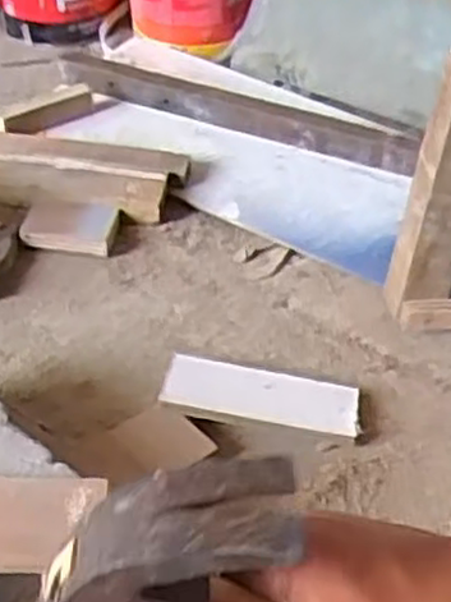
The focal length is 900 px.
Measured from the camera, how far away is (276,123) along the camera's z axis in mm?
916

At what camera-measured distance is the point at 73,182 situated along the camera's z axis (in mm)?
843

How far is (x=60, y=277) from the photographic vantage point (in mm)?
775

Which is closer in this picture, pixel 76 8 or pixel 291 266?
pixel 291 266

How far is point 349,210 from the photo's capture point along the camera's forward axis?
0.842 meters

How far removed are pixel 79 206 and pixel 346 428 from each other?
1.105 feet

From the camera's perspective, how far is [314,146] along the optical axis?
91.3cm

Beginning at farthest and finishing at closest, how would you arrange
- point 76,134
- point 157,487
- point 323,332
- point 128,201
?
point 76,134 > point 128,201 > point 323,332 > point 157,487

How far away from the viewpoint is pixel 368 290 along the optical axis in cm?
78.4

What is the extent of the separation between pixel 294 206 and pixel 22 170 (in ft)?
0.825

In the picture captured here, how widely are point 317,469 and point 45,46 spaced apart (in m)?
0.644

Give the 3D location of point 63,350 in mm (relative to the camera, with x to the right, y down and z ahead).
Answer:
(-129, 40, 716)

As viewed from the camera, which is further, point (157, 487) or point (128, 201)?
point (128, 201)

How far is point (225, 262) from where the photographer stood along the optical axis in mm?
807

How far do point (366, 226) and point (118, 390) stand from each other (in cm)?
29.0

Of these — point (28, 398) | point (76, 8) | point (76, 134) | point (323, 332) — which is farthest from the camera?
point (76, 8)

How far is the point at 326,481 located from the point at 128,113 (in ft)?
1.582

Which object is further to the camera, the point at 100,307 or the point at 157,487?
the point at 100,307

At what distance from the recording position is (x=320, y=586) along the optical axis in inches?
11.14

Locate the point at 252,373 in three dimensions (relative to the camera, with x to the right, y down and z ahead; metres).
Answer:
(0.020, 0.056, 0.686)

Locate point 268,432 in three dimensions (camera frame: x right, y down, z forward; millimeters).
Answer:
(32, 95, 646)

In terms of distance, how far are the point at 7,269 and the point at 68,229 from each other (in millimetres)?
74

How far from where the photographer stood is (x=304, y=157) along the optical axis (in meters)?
0.911
